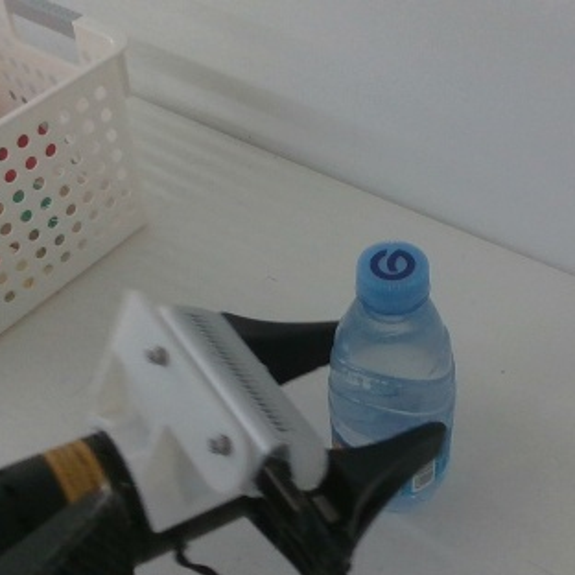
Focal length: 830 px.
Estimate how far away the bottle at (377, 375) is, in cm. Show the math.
Physical size ≈ 5.8 cm
Endpoints: (330, 375), (454, 375)
Size in the image = 454 − 330 = 124 px
Depth = focal length × physical size ÷ size in the image = 830 × 5.8 ÷ 124 = 38.8 cm
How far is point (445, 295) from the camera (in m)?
0.569
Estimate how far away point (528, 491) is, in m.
0.471
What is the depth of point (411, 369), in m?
0.371
